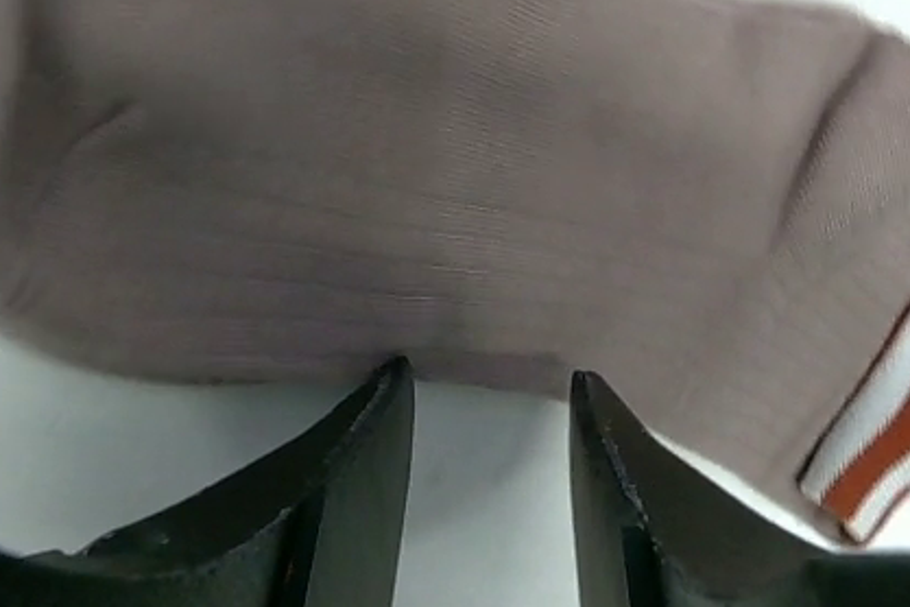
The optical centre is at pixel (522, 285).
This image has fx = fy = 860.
To reach the red-white cuff, what x, y, z offset in centimeters should be added to the fingertip position? Axes are the camera's: x right, y down, z forward.
(10.1, 1.7, 6.3)
Give me the position of the soft taupe ankle sock, taking the gripper's closed fingertip point as the reference, in centimeters along the camera axes (x right, y down, z forward).
(-3.4, -4.5, -2.9)
